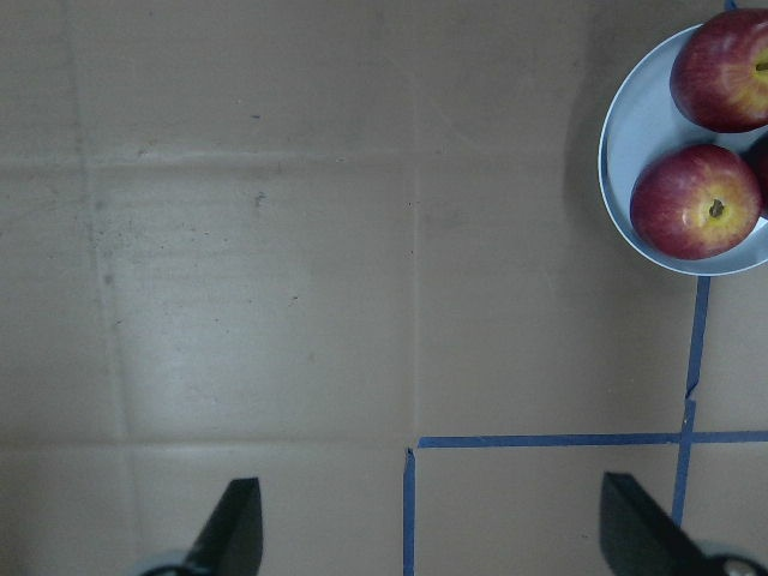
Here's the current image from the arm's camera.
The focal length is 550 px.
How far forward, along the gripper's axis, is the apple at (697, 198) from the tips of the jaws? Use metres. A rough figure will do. It's 0.21m.
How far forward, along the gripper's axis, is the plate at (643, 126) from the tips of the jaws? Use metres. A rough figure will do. It's 0.27m.
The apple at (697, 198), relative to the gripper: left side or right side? Right, I think.
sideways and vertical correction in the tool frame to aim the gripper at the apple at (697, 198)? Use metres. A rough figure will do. You'd move 0.19m right and 0.10m up.
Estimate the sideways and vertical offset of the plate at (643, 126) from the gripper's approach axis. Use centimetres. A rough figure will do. Go 18cm right and 15cm up.
